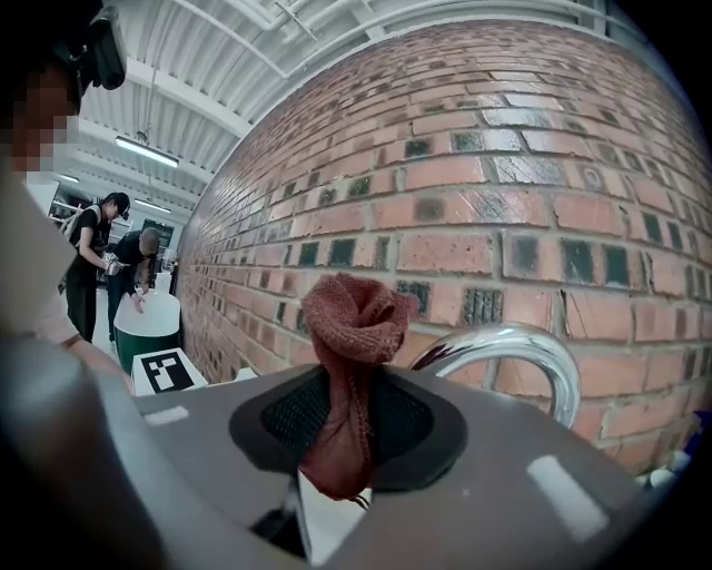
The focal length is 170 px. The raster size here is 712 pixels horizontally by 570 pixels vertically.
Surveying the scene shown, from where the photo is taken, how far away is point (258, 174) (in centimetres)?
58.4

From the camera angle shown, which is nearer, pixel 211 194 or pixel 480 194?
pixel 480 194

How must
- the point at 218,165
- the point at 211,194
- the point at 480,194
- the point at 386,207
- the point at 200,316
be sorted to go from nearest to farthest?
the point at 480,194, the point at 386,207, the point at 200,316, the point at 211,194, the point at 218,165

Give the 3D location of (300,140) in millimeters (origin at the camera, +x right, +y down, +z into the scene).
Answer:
(-178, -468, 446)

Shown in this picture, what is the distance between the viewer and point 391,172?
24.5 centimetres

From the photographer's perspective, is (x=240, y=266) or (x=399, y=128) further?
(x=240, y=266)

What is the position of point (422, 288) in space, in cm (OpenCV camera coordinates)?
(8.1, 0.8, 19.5)

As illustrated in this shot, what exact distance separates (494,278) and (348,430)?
0.20 m

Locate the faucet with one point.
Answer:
[523,350]

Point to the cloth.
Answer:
(349, 366)

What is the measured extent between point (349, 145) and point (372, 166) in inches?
4.42

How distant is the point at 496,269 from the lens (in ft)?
0.50

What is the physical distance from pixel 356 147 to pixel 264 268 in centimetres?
35.3

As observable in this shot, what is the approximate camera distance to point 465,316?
0.16 m

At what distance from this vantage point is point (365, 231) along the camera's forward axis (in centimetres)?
25.1

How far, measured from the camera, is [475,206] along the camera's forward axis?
0.17 m

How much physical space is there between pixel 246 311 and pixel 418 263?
44.4 cm

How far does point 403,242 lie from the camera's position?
217mm

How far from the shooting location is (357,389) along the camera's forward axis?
9.3cm
